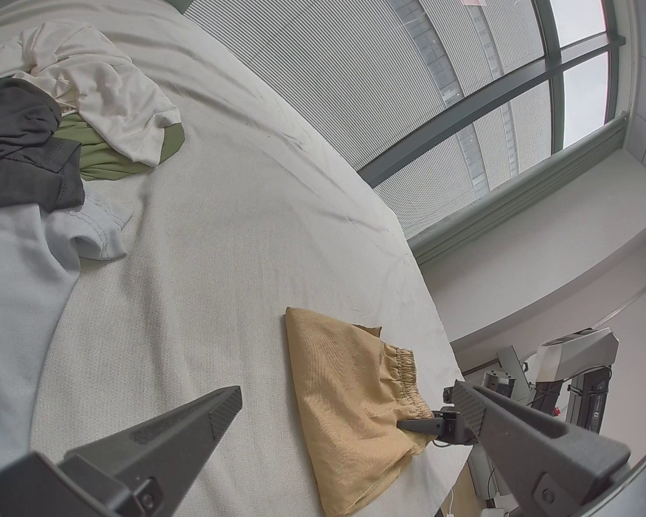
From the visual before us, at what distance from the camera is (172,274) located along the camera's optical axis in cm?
20.0

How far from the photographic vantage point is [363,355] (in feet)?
1.01

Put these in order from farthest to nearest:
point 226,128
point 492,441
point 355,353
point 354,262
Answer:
point 354,262, point 226,128, point 355,353, point 492,441

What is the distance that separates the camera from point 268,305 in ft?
0.91

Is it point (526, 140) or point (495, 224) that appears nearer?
point (526, 140)

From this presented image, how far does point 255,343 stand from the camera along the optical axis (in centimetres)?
23.5

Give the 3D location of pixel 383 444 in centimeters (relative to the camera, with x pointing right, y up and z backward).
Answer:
(7.0, -22.7, -21.8)

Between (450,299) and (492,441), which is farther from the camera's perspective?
(450,299)

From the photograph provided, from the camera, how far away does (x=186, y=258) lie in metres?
0.22

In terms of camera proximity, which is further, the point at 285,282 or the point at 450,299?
the point at 450,299

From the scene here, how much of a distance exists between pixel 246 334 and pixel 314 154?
2.356 ft

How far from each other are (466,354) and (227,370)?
8.319 ft

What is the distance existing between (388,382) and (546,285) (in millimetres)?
1950

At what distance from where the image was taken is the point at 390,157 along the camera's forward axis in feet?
4.43

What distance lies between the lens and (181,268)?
0.21 metres

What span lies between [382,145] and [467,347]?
6.729 ft

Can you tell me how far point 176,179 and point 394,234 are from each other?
107.1 cm

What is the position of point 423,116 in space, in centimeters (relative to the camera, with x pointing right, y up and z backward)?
(60.4, 89.0, -120.4)

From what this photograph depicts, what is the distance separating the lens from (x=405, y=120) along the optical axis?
1220mm

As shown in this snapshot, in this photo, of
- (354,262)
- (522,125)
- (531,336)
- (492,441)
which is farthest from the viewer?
(531,336)

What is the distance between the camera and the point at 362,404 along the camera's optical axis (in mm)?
264

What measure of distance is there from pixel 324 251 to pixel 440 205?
1541 millimetres

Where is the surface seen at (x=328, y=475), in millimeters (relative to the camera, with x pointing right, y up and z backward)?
(1, -224, -175)
